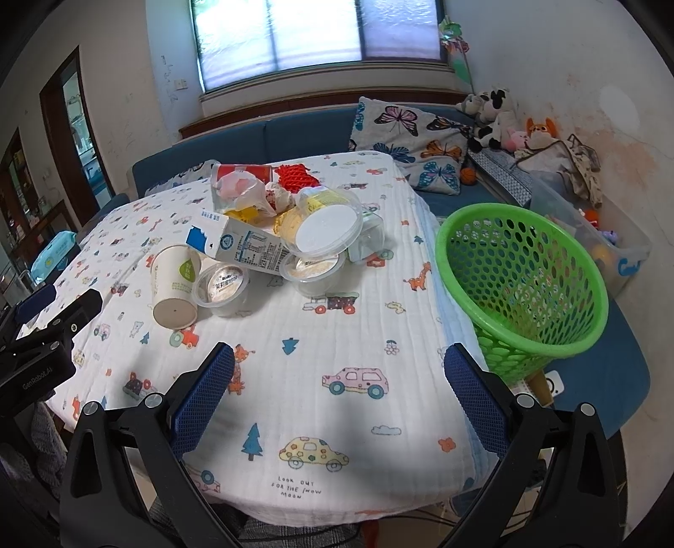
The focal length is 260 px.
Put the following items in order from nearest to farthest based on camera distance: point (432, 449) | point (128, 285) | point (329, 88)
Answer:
point (432, 449) < point (128, 285) < point (329, 88)

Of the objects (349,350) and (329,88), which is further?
(329,88)

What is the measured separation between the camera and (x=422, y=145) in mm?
1097

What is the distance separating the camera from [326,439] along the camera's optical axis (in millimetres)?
165

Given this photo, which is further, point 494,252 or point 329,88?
point 329,88

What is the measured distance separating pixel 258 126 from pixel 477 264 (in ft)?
4.313

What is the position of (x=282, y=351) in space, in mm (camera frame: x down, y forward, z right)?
(73, 229, -53)

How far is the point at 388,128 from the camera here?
1094 millimetres

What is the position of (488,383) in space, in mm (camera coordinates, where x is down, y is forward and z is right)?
(39, 74, 52)

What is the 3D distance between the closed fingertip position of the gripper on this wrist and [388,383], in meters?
0.095

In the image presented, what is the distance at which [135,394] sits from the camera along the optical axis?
191mm

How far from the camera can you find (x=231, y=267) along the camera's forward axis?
0.913 ft

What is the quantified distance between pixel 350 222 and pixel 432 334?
0.464ft

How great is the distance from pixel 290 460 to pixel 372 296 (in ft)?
0.583

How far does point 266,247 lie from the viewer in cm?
26.5

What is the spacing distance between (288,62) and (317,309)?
216.2 cm

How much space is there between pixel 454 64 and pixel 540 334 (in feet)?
5.604

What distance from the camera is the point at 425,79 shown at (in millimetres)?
1533

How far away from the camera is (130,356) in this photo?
22.7 cm

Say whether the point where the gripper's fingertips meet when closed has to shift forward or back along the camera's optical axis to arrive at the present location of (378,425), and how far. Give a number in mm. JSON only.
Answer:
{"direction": "forward", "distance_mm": 41}

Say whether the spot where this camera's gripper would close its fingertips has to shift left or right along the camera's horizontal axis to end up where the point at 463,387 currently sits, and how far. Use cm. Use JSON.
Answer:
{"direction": "right", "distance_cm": 4.8}

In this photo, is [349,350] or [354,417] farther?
[349,350]

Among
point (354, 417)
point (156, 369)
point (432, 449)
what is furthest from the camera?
point (156, 369)

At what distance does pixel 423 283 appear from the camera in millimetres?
270

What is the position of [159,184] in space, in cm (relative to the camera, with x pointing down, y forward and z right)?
(-55.7, 128.8, -114.2)

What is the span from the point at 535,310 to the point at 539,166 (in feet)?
2.320

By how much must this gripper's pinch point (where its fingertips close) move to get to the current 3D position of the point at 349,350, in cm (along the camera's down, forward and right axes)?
(3.3, 9.4, 0.8)
